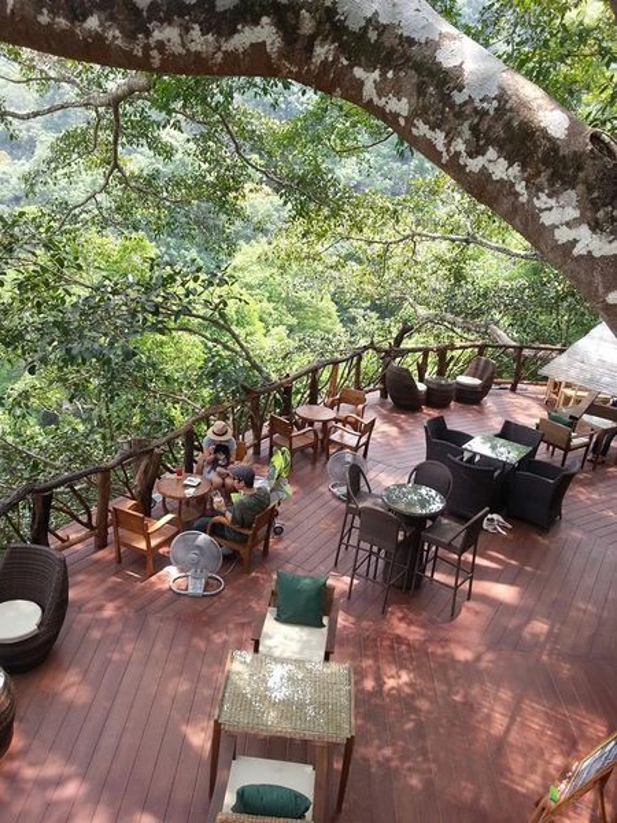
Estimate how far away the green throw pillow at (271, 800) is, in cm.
273.4
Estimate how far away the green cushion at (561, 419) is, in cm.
864.8
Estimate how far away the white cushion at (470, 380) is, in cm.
1051.6
